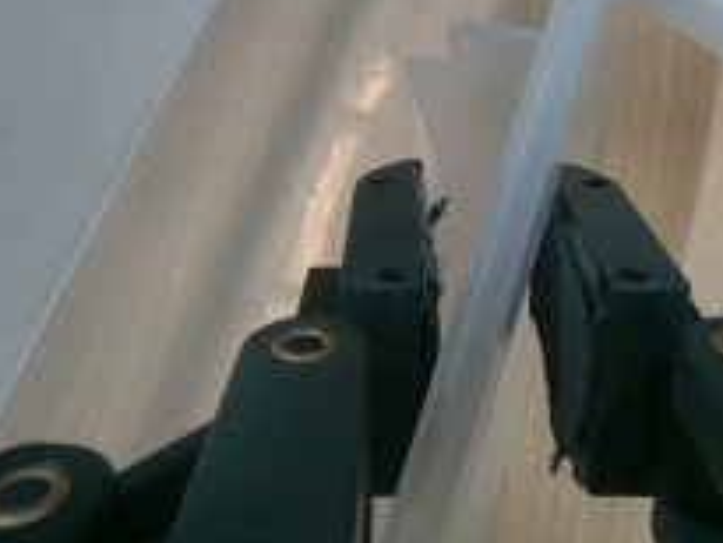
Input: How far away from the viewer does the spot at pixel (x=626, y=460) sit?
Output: 83 millimetres
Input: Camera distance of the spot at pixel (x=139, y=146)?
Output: 222 millimetres
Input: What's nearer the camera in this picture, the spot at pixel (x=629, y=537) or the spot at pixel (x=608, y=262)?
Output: The spot at pixel (x=608, y=262)
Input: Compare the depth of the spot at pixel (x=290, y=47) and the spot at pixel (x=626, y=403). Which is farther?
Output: The spot at pixel (x=290, y=47)
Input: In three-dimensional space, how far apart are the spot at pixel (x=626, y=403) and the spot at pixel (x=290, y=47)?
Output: 170 millimetres
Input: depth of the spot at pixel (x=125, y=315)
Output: 203 millimetres
